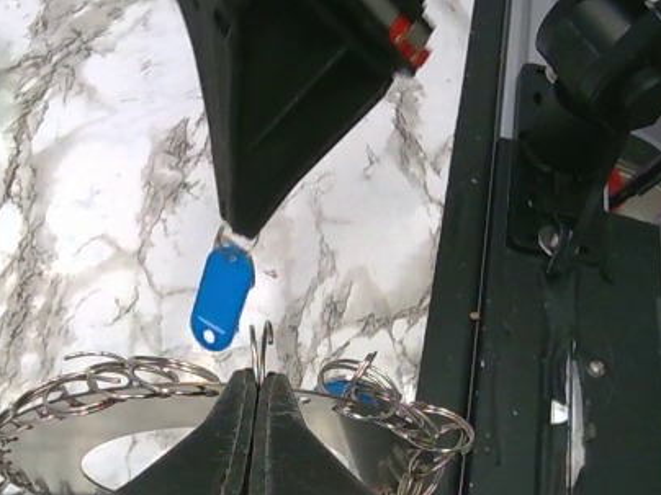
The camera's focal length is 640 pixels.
For my lab report, what is the width of the blue key at [228, 278]? A rough figure will do. Tell me briefly. -> The estimated width of the blue key at [228, 278] is 2 cm.
What would a ruler say the blue key at [228, 278] is, lengthwise? A rough figure will do. Tell me briefly. -> The physical length of the blue key at [228, 278] comes to roughly 4 cm.
Tell me how far into the scene the blue key at [228, 278] sits, measured from the camera. A rough figure will do. Tell me briefly. -> The camera is separated from the blue key at [228, 278] by 26 cm.
